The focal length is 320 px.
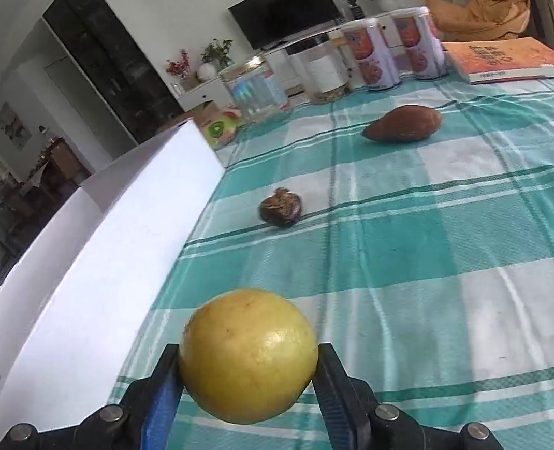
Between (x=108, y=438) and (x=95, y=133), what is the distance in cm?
498.7

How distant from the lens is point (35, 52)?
2851 millimetres

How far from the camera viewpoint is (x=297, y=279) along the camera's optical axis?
246 mm

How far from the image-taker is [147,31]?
2572mm

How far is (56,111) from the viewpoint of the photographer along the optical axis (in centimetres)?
346.1

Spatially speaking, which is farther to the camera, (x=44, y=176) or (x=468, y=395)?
(x=44, y=176)

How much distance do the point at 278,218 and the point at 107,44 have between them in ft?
11.387

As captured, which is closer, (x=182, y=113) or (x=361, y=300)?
(x=361, y=300)

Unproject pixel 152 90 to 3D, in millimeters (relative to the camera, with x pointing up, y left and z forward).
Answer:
(1452, 1256, 2968)

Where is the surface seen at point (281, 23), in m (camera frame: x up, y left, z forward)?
(1.808, -0.081, 2.431)

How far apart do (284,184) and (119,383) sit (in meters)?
0.275

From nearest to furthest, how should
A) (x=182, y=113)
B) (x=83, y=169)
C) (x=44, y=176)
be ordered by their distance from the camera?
1. (x=182, y=113)
2. (x=44, y=176)
3. (x=83, y=169)

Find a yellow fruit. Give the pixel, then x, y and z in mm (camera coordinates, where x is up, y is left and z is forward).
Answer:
[249, 354], at (-36, 7, 84)

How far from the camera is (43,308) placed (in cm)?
20.6

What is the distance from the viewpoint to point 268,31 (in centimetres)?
250.1

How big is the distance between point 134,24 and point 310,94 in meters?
2.989

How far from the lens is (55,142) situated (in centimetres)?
354.1

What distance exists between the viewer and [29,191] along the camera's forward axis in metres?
3.400
